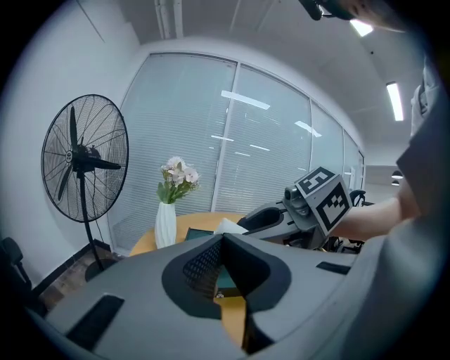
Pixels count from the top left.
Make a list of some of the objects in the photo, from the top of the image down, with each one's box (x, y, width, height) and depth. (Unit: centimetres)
white flower bouquet: [157, 157, 42, 47]; 29.6 cm
white vase: [155, 202, 21, 47]; 29.7 cm
white tissue: [214, 218, 34, 16]; 17.1 cm

